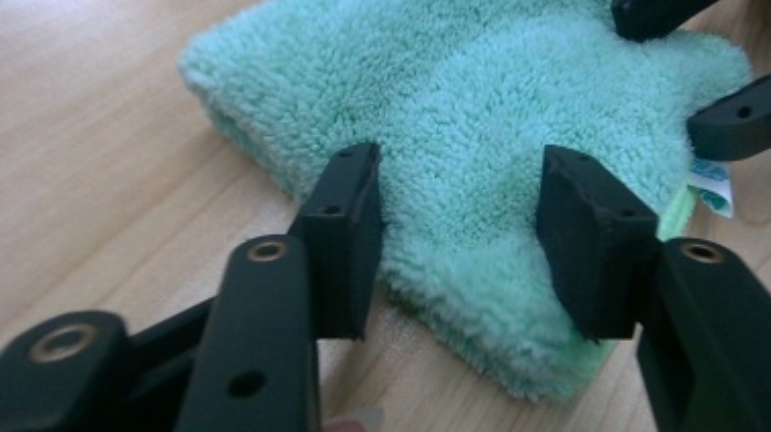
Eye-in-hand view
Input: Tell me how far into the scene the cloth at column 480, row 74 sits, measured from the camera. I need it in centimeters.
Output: 11.1 cm
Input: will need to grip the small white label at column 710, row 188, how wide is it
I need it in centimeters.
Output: 1.0 cm
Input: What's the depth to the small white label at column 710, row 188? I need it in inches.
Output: 4.7 in
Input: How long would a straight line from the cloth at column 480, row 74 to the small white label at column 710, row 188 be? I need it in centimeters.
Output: 6.9 cm
